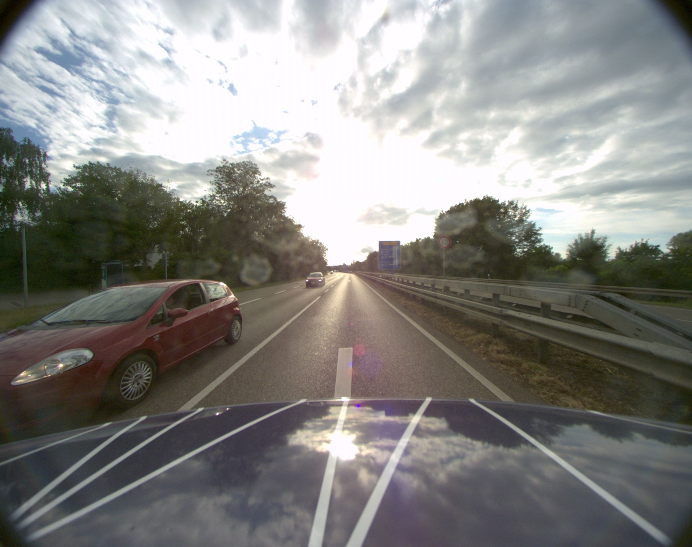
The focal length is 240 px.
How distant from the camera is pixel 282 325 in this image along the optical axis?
7544 millimetres

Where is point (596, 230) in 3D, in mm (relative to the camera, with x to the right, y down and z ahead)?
(29909, -5477, 29224)

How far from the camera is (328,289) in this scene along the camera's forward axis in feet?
68.9

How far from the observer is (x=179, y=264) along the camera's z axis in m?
20.1

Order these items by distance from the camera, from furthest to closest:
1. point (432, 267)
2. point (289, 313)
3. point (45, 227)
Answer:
point (432, 267) > point (45, 227) > point (289, 313)

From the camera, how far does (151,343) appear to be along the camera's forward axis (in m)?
3.16

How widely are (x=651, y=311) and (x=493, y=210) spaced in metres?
24.3

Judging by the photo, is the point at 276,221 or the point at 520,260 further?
the point at 276,221

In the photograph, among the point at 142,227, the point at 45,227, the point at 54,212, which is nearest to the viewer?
the point at 54,212

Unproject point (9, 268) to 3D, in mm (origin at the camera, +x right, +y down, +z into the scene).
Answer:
(-29038, -703, 20881)

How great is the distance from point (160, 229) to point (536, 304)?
46.5m

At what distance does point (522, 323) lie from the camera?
4.22m

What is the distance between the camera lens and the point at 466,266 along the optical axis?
36128mm

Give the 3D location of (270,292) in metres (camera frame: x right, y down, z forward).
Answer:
(-6.57, 1.35, 20.66)

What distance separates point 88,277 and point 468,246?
43710 mm

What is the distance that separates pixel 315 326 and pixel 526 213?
3439 centimetres

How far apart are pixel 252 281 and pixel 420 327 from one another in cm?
2888

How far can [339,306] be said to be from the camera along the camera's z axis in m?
11.1

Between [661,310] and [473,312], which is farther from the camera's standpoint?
[661,310]

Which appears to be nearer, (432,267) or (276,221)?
(276,221)

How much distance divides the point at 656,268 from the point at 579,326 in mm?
32281

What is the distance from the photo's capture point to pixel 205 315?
438 centimetres

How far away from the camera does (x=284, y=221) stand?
147ft
